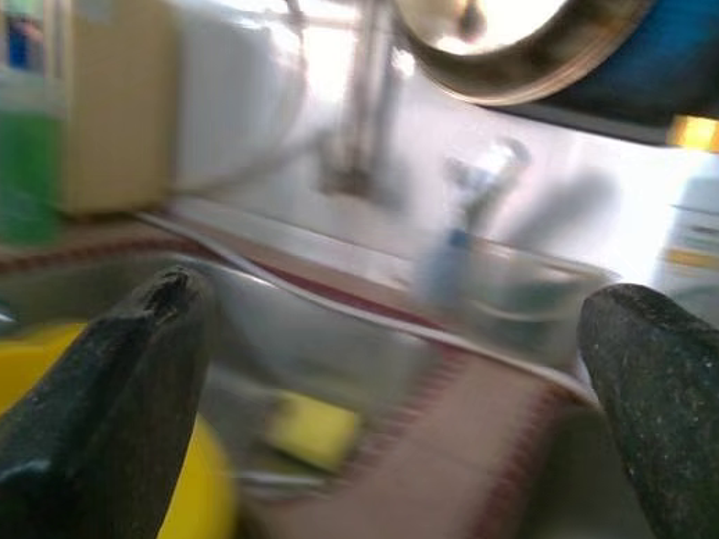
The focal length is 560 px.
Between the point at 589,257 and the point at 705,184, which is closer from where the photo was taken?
the point at 705,184

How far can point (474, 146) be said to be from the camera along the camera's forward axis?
0.580 metres

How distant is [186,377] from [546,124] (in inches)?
20.86

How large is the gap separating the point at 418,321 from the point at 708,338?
1.576 feet

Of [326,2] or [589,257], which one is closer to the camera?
[589,257]

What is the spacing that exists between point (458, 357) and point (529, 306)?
0.249 feet

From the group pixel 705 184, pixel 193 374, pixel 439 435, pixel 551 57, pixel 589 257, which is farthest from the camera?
pixel 589 257

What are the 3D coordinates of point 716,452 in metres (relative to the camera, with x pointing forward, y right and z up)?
(0.066, 0.043, -0.022)

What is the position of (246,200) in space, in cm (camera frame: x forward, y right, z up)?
(73.5, -15.0, 9.2)

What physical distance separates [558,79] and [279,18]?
356mm

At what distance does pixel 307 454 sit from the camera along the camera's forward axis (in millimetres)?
555

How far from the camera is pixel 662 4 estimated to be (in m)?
0.432

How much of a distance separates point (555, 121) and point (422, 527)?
40.1 cm

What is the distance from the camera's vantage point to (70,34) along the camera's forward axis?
0.583 metres

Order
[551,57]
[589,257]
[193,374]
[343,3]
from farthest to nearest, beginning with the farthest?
[343,3]
[589,257]
[551,57]
[193,374]

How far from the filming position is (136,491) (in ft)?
0.222

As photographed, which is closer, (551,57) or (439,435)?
(439,435)

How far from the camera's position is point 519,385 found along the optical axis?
455 mm

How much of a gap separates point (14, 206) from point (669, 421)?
620 mm

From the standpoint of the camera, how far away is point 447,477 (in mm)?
325

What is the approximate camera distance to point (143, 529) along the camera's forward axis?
0.071 meters

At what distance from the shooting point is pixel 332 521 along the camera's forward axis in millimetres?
273

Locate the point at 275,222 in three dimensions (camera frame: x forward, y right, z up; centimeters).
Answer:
(71.7, -10.8, 6.1)
